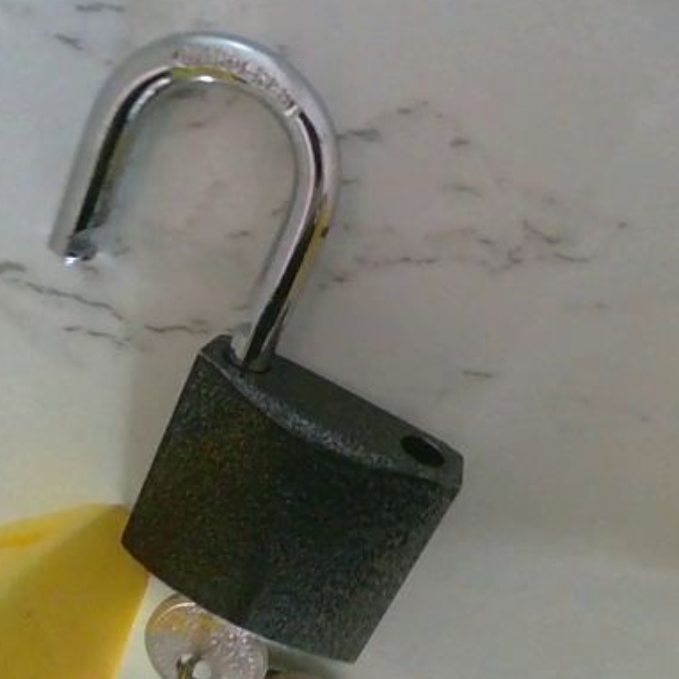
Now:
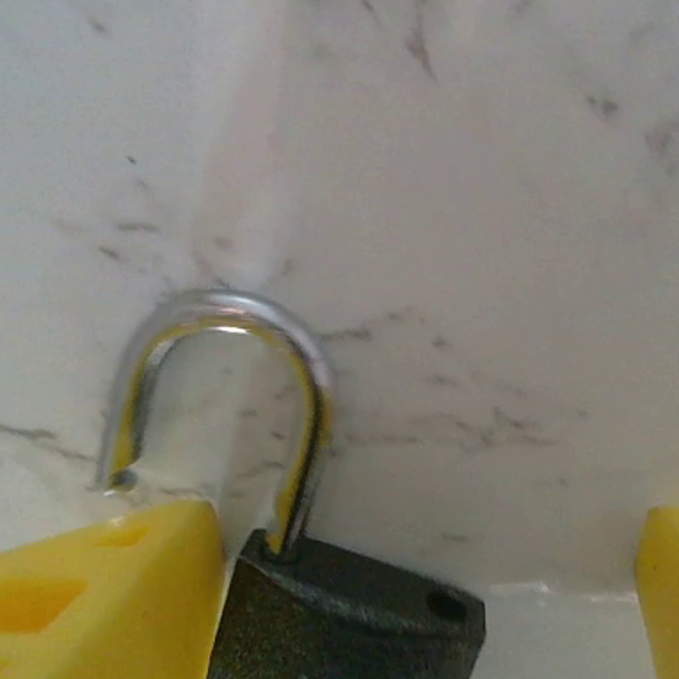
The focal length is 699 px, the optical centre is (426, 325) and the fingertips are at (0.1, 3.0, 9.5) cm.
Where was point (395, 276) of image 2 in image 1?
[407, 61]
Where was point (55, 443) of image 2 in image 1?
[26, 277]
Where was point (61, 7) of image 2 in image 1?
out of view
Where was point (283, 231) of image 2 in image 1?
[274, 6]
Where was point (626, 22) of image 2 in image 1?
out of view
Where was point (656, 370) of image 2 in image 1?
out of view
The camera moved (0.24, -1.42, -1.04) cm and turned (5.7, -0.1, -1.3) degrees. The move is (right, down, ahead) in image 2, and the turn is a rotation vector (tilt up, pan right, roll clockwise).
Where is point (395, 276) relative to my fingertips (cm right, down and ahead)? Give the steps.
Same point in image 1: (407, 61)
Lens distortion: small
Without the rotation = (407, 61) rotated by (-5.7, 0.1, 1.3) degrees = (414, 137)
Parallax in y = 137 - 276 = -139 px
Pixels from centre = 137 - 325 = -188 px
Depth = (focal length · move down - pixels from centre · move ahead) / parallax = (699 · (-1.42) - (-188) · (-1.04)) / (-139) = (-992.58 - 195.52) / (-139) = -1188.1 / (-139) = 8.5 cm
Right of the camera = (x - centre x) · depth / focal length = (395 - 426) · 8.5 / 699 = -0.4 cm
Down from the camera = (y - centre y) · depth / focal length = (276 - 325) · 8.5 / 699 = -0.6 cm
From the fingertips = (right, down, depth) - fingertips = (-0.4, -0.6, 8.5) - (0.1, 3.0, 9.5) = (-0.5, -3.6, -1.0) cm
Would the fingertips close on that exact spot? no
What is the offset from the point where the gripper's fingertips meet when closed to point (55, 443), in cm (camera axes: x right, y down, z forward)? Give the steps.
Same point in image 1: (26, 277)
Lens distortion: small
Without the rotation = (26, 277) rotated by (-5.7, 0.1, 1.3) degrees = (29, 338)
Parallax in y = 338 - 443 = -105 px
Pixels from centre = 338 - 325 = 13 px
Depth = (focal length · move down - pixels from centre · move ahead) / parallax = (699 · (-1.42) - 13 · (-1.04)) / (-105) = (-992.58 - (-13.52)) / (-105) = -979.06 / (-105) = 9.3 cm
Right of the camera = (x - centre x) · depth / focal length = (55 - 426) · 9.3 / 699 = -4.9 cm
Down from the camera = (y - centre y) · depth / focal length = (443 - 325) · 9.3 / 699 = 1.6 cm
From the fingertips = (right, down, depth) - fingertips = (-4.9, 1.6, 9.3) - (0.1, 3.0, 9.5) = (-5.0, -1.4, -0.2) cm
Would the fingertips close on that exact spot? no
